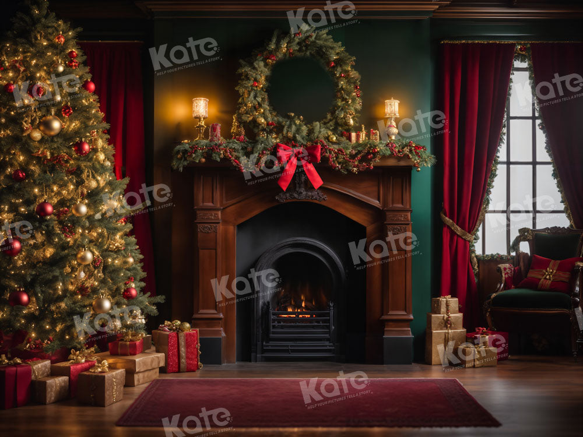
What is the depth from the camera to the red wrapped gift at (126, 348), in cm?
420.7
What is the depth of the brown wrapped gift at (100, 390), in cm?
366.0
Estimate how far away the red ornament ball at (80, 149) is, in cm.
425.4
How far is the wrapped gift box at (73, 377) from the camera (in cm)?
386.7
